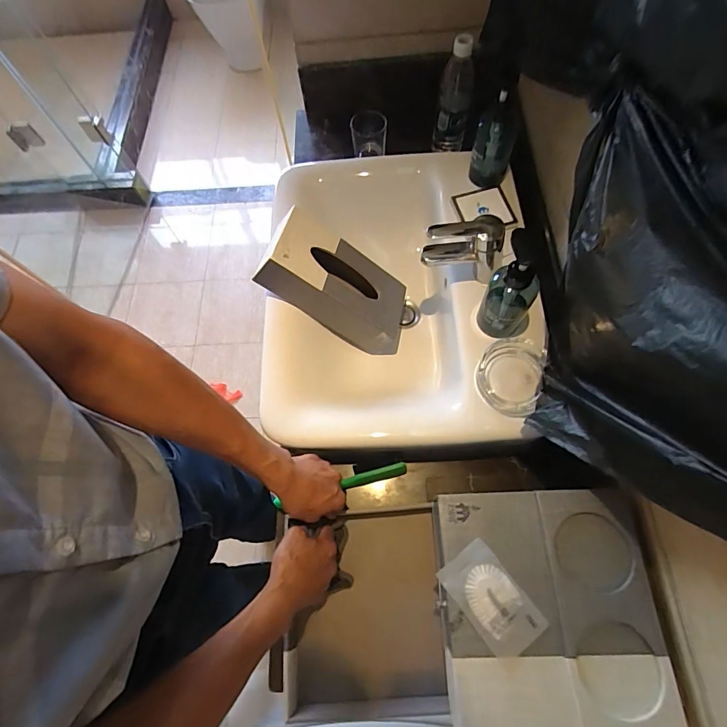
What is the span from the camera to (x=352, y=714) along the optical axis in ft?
1.582

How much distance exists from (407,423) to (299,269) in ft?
0.921

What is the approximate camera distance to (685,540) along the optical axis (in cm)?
41.4

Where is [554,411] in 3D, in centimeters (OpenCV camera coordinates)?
(23.7, 6.0, 49.9)

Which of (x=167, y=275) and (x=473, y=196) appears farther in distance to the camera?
(x=167, y=275)

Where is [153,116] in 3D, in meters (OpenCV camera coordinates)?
(-1.013, -1.189, 1.934)

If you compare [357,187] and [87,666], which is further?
[357,187]

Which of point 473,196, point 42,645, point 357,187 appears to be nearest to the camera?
point 42,645

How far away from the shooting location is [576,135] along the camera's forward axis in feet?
1.940

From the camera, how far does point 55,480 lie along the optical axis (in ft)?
0.872

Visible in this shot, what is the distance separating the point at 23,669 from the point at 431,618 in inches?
18.39

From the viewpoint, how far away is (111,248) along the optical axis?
6.150 ft

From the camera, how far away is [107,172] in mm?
1694

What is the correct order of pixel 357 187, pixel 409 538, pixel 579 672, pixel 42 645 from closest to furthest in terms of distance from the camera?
pixel 42 645, pixel 579 672, pixel 409 538, pixel 357 187

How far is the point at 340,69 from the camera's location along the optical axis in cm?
85.1

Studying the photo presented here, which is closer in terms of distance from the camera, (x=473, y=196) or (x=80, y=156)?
(x=473, y=196)

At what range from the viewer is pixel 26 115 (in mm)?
1472

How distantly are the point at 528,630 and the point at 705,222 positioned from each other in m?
0.429

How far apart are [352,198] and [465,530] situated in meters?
0.620

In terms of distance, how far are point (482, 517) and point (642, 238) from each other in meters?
0.344

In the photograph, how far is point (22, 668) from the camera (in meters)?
0.222

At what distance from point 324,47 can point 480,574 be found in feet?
3.450

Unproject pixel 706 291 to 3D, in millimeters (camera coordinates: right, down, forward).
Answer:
(275, -58, 322)
